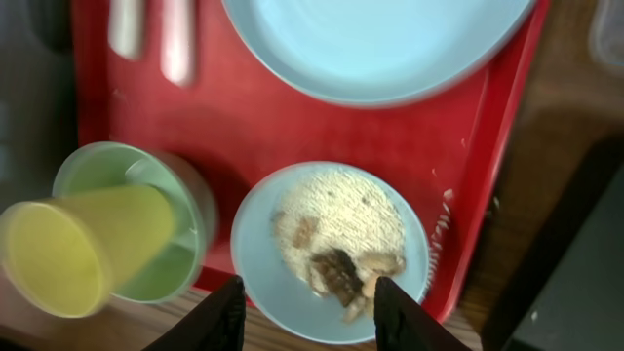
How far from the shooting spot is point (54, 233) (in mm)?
202

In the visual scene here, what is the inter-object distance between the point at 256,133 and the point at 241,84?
36 millimetres

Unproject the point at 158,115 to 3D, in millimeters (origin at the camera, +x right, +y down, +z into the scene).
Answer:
(-117, -46, 246)

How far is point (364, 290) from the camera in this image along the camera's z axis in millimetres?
211

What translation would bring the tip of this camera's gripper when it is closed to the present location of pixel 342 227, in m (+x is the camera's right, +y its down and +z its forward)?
(0.024, 0.002, 0.127)

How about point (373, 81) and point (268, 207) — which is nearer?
point (373, 81)

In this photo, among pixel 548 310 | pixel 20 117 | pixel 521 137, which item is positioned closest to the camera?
pixel 548 310

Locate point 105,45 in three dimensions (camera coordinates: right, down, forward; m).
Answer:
(-0.156, -0.099, 0.241)

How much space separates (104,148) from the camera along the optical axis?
0.694 ft

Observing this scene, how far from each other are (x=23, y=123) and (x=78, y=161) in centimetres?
5.6

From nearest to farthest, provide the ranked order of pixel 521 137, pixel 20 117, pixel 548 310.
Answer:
1. pixel 548 310
2. pixel 521 137
3. pixel 20 117

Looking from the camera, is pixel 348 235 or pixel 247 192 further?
pixel 247 192

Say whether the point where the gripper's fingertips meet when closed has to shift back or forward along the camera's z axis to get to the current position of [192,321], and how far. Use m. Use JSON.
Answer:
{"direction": "back", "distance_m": 0.030}

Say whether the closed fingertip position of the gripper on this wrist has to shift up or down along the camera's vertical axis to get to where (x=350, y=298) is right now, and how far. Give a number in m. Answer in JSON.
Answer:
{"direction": "down", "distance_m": 0.051}

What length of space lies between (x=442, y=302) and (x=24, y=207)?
267 mm

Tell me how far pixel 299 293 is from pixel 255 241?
5.1 cm

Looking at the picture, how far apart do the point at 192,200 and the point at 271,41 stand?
4.56 inches

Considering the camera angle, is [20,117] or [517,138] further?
[20,117]

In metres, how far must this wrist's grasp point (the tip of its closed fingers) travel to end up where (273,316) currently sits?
0.130

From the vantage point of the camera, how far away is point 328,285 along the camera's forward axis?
22.8cm

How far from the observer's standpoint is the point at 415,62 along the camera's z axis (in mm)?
193

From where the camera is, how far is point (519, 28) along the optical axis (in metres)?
0.173

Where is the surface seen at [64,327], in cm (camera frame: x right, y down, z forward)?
(-25.7, 16.1, 32.9)

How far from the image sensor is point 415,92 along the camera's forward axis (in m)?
0.183

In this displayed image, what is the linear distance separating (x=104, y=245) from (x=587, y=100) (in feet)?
0.958

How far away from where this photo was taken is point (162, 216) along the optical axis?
0.238 m

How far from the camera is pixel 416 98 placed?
0.202 meters
